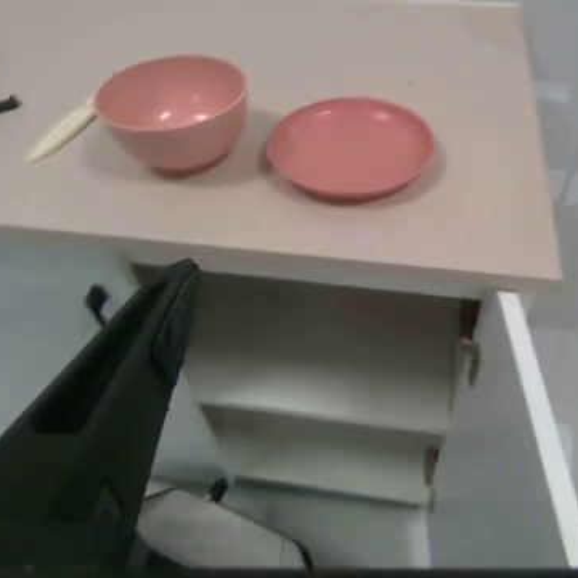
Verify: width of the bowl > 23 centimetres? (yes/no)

no

